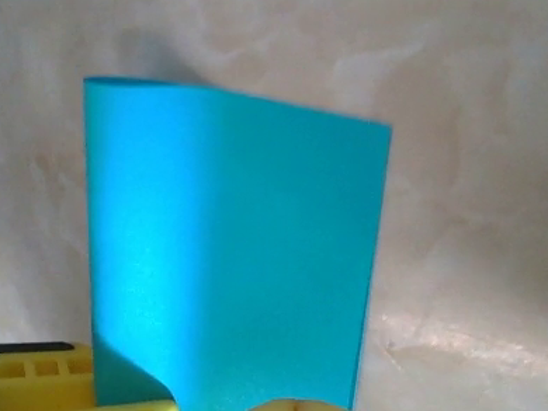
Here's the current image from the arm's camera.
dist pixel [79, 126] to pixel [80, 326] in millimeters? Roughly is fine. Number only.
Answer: 87
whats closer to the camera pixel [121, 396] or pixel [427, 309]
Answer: pixel [427, 309]
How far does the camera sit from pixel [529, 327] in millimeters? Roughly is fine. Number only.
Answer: 104
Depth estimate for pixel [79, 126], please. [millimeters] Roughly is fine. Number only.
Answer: 193
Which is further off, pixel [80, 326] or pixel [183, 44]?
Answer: pixel [80, 326]
